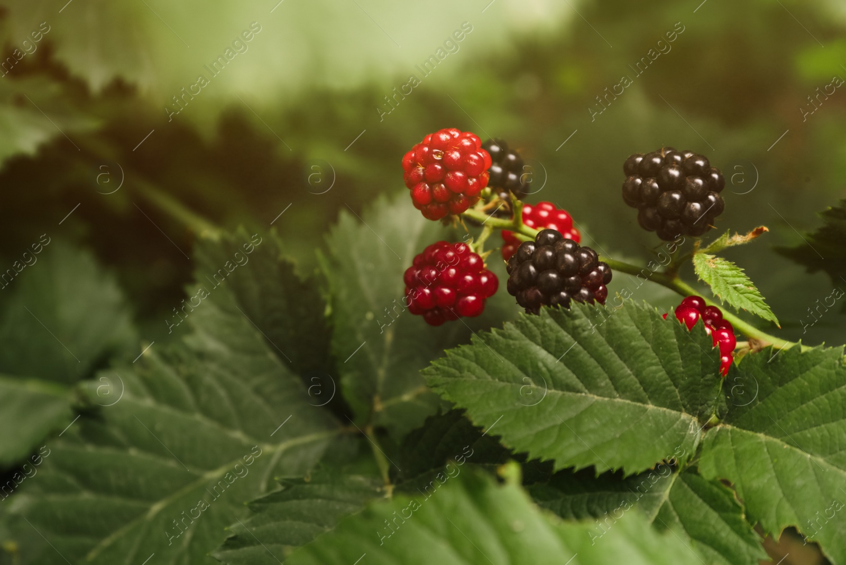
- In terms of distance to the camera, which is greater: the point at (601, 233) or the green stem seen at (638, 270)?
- The point at (601, 233), I'd say.
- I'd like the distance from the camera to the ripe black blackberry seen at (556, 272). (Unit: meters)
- About 0.116 m.
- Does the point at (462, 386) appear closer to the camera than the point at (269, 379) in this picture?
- yes
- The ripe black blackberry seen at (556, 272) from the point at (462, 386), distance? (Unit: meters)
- Around 0.027 m.
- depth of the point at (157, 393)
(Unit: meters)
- That's 0.168 m.
